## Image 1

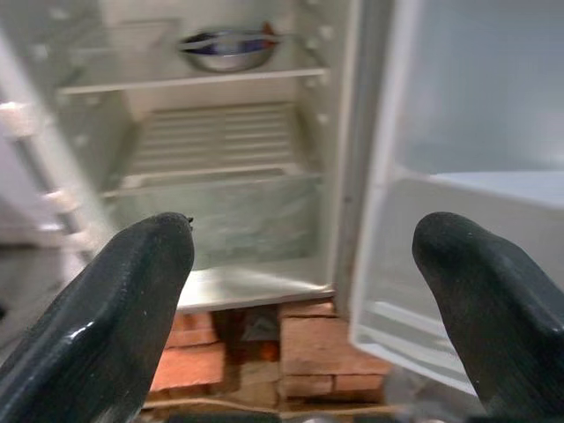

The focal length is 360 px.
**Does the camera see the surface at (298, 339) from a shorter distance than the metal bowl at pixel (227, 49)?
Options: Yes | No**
No

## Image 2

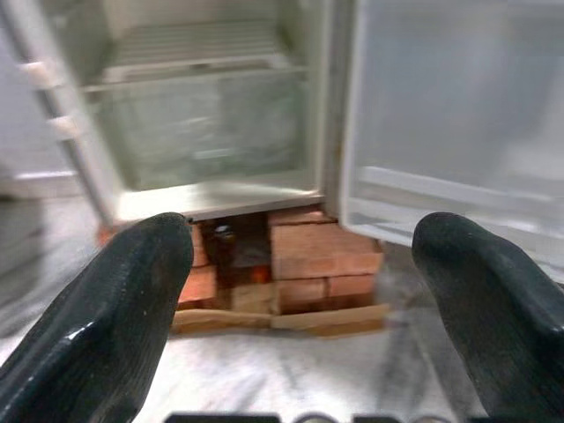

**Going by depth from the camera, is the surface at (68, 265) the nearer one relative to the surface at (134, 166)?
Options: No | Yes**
No

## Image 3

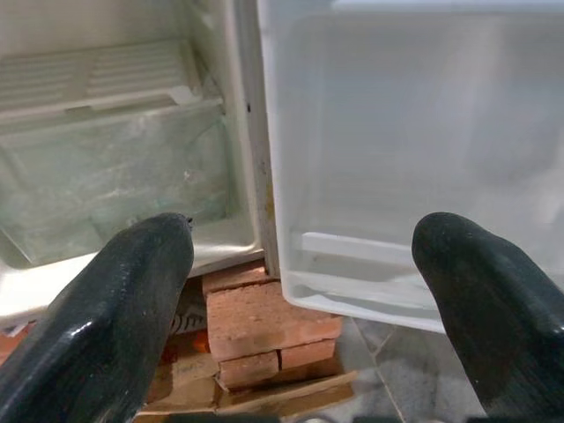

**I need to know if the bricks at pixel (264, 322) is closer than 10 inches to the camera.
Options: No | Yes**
No

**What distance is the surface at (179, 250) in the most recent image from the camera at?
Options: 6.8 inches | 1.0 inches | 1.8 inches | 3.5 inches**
3.5 inches

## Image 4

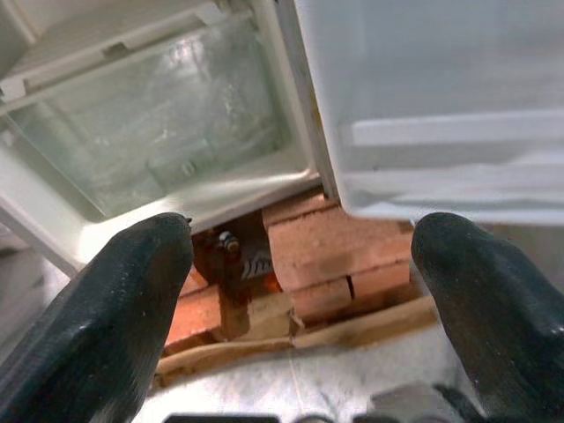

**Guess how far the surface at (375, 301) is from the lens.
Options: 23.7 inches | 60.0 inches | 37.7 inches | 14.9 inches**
23.7 inches

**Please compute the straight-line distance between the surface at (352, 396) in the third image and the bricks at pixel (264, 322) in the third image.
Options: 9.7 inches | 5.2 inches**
9.7 inches

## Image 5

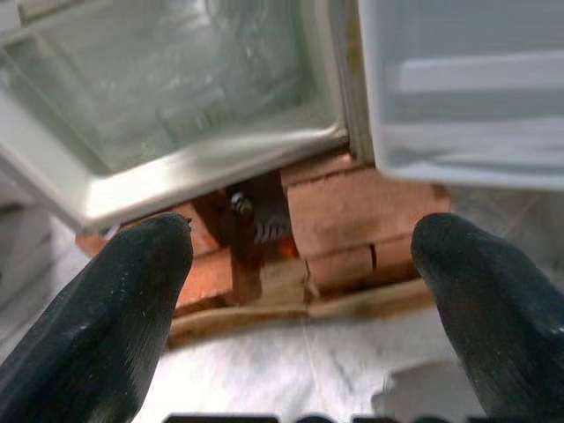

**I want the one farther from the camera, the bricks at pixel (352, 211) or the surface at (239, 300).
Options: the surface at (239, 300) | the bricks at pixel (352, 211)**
the surface at (239, 300)

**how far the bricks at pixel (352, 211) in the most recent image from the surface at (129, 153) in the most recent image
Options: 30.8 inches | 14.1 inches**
14.1 inches

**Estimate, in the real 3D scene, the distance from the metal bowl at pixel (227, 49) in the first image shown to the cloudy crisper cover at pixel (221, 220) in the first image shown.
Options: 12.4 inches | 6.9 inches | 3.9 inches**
12.4 inches

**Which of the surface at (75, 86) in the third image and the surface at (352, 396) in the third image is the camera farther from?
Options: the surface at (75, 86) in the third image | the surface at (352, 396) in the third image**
the surface at (352, 396) in the third image

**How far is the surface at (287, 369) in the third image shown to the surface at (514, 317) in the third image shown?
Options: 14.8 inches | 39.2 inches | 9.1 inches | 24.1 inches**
24.1 inches

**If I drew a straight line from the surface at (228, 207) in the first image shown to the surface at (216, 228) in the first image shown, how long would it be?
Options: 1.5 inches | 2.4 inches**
2.4 inches

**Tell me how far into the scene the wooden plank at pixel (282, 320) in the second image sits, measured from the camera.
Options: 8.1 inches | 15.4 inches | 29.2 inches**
29.2 inches

